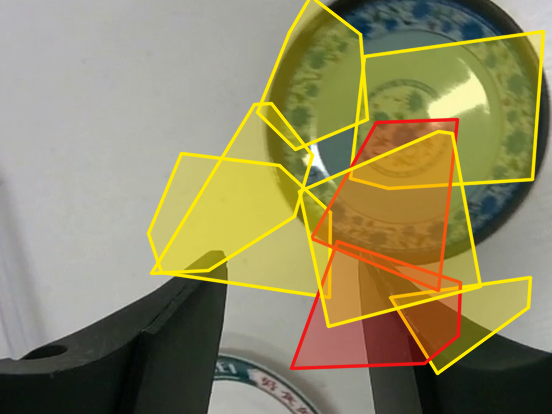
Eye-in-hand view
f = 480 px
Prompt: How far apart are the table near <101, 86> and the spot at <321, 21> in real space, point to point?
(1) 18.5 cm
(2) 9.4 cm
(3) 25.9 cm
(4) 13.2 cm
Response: 1

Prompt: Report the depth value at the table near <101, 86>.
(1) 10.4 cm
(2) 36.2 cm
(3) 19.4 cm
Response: 2

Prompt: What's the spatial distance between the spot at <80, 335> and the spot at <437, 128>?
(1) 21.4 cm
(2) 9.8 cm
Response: 1

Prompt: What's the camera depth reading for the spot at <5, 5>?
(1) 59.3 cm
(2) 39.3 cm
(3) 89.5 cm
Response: 2

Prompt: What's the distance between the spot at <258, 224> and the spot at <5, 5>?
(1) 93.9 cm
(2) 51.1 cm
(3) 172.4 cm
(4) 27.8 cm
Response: 4

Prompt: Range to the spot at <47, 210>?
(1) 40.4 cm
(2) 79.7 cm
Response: 1

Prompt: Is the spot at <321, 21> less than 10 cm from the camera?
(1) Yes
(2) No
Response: 2

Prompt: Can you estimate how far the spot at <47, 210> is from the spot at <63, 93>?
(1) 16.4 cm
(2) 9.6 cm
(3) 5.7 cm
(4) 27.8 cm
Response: 2

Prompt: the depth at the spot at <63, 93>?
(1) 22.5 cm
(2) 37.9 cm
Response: 2

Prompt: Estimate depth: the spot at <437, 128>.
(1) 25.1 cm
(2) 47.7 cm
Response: 1

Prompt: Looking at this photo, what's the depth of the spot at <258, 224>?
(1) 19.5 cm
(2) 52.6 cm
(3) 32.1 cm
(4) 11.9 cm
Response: 3

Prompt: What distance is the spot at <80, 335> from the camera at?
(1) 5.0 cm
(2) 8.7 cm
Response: 2

